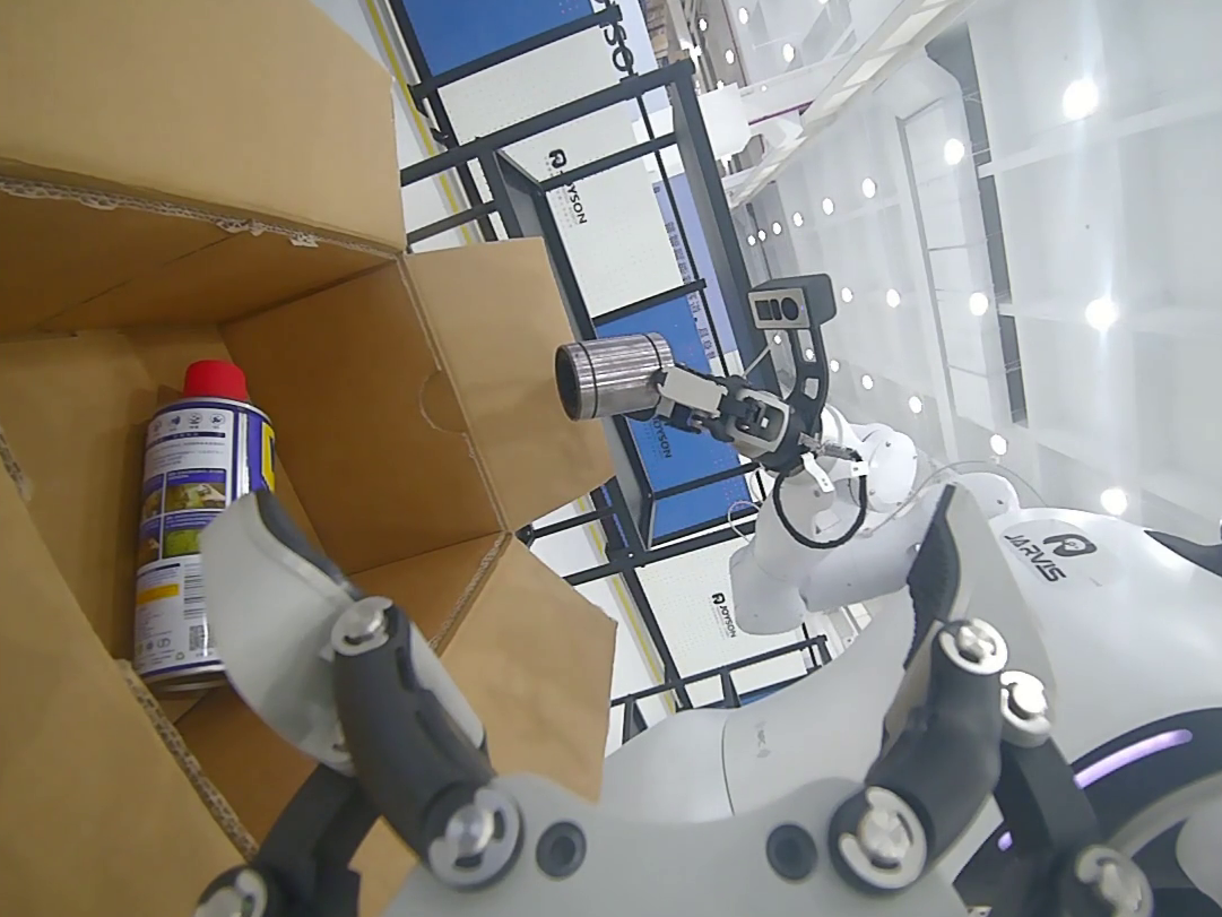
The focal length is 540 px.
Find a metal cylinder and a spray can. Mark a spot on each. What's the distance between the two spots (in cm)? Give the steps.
Metal cylinder: at (605, 378), depth: about 36.3 cm
Spray can: at (208, 448), depth: about 29.2 cm
Gap across the image: about 22.0 cm
Depth gap = 36.3 - 29.2 = 7.1 cm
Total distance = sqrt(gap across the image^2 + depth gap^2) = sqrt(22.0^2 + 7.1^2) = 23.1 cm
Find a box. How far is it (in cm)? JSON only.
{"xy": [193, 154], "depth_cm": 20.2}
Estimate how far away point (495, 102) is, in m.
2.703
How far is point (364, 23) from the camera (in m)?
2.297
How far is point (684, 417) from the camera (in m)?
0.400
